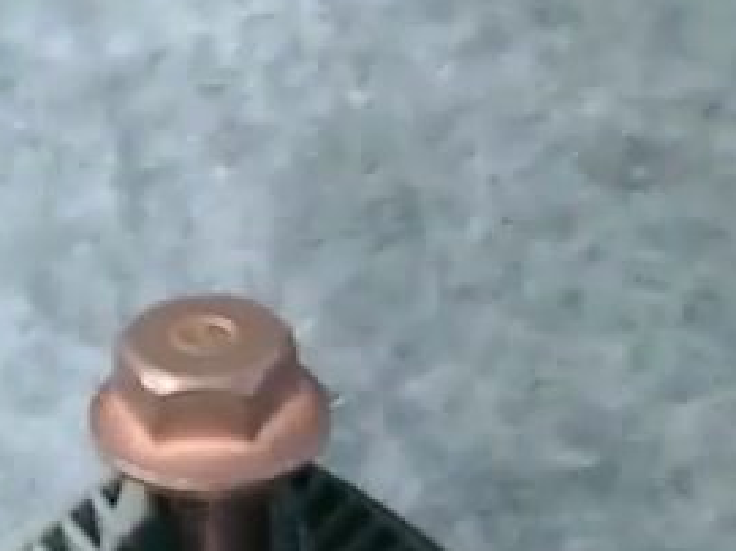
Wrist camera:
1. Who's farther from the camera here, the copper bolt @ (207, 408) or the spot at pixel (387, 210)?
The spot at pixel (387, 210).
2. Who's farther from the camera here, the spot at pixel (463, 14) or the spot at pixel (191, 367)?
The spot at pixel (463, 14).
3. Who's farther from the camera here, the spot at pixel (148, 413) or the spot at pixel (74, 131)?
The spot at pixel (74, 131).
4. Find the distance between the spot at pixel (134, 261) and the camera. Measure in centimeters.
15.6 cm.
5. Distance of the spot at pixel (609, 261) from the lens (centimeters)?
16.1 cm.
